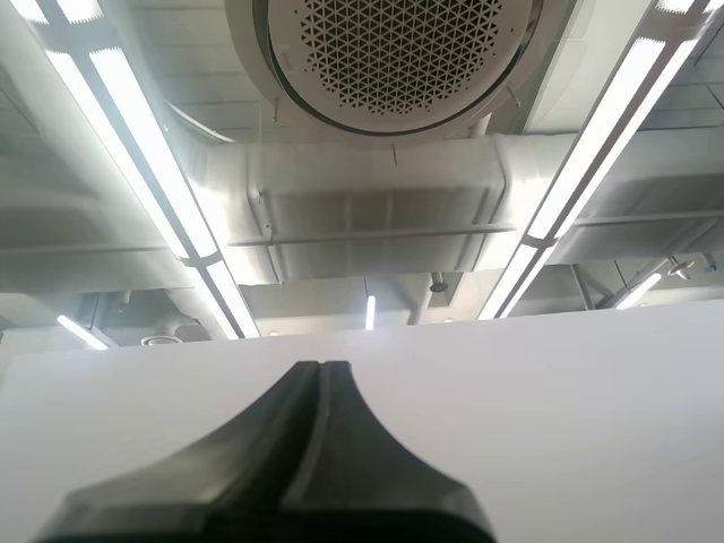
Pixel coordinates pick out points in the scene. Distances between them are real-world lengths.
The estimated distance from the spot at (610, 240) to the spot at (416, 111) is 1.94 m.
Taking depth into account, the spot at (11, 279) and the spot at (326, 173) are 2.16 m apart.
Of the spot at (11, 279) and the spot at (165, 302), the one sitting further away is the spot at (165, 302).
The z-distance from the camera to the spot at (326, 173) is 2.30 m.
The scene depth at the spot at (229, 276) is 2.69 m.
The segment joining the spot at (165, 302) and the spot at (197, 80) has a length of 1.88 m.
